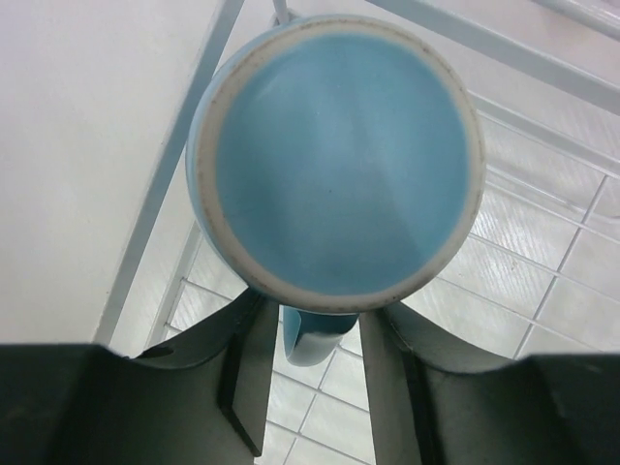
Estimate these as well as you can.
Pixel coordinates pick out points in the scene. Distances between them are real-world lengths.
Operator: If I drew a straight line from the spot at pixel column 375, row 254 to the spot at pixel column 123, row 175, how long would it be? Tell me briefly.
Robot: They're about 20.1 centimeters apart.
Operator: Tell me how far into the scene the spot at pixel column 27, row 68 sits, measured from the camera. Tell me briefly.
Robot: It's about 22.2 centimeters away.
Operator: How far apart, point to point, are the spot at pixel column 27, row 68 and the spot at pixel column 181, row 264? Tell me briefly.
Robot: 14.8 centimeters
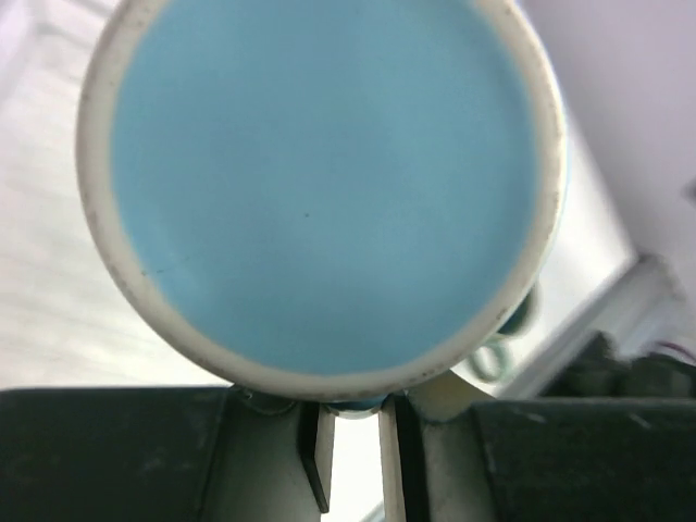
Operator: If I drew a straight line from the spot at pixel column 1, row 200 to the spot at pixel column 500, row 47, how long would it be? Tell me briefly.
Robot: They're about 36.6 centimeters apart.
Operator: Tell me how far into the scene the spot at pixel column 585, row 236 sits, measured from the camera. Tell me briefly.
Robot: It's about 60.8 centimeters away.
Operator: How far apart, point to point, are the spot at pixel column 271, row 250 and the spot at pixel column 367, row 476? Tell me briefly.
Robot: 3.7 centimeters
